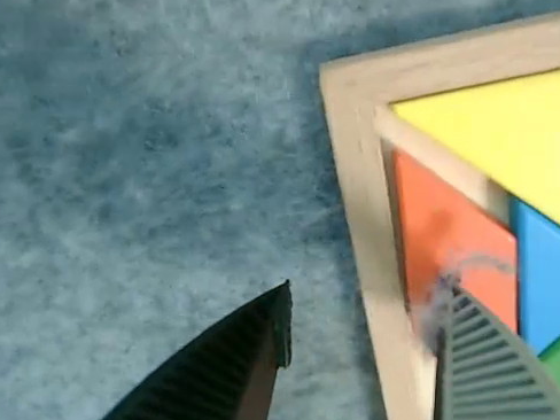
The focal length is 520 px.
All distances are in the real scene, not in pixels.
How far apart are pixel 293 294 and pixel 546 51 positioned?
82 mm

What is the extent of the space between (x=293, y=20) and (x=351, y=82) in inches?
0.73

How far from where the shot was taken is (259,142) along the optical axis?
0.122m

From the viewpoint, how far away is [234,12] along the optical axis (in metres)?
0.111

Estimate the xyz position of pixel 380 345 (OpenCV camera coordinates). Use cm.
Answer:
(2.6, 3.5, 13.3)

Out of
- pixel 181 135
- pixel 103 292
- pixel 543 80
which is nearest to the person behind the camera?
pixel 543 80

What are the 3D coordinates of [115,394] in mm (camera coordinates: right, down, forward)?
(-50, 56, 160)

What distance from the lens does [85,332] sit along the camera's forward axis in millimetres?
151

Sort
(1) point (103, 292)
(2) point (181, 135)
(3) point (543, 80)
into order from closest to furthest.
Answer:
(3) point (543, 80)
(2) point (181, 135)
(1) point (103, 292)

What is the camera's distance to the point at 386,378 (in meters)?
0.137

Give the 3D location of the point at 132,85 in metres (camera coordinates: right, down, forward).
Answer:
(-0.033, -0.028, 0.120)

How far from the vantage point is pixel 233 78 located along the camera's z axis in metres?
0.117

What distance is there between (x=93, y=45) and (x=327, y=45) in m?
0.051

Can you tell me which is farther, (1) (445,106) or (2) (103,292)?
(2) (103,292)

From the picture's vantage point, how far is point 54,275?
144mm

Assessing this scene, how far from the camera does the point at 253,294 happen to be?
14.0 cm

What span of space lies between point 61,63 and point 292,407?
112 mm

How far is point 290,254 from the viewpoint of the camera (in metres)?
0.134

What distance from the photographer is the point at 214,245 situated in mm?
135

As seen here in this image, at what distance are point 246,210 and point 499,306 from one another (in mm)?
67

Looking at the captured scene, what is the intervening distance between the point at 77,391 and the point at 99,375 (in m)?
0.010

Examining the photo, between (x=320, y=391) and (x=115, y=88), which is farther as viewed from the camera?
(x=320, y=391)

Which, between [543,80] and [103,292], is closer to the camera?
[543,80]
